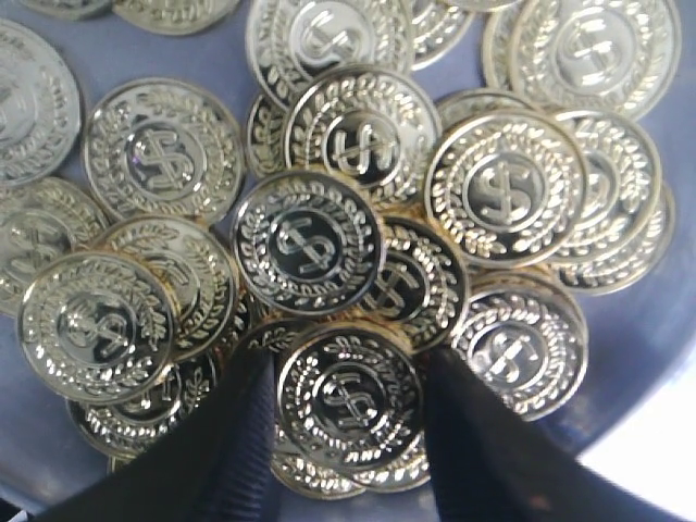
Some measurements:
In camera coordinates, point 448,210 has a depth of 11.6 centimetres.
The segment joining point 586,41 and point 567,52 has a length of 0.4 centimetres.
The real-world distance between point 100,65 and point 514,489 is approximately 10.7 centimetres.
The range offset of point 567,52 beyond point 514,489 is 4.4 centimetres.
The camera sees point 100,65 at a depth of 11.1 centimetres.
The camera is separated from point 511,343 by 12.2 centimetres.
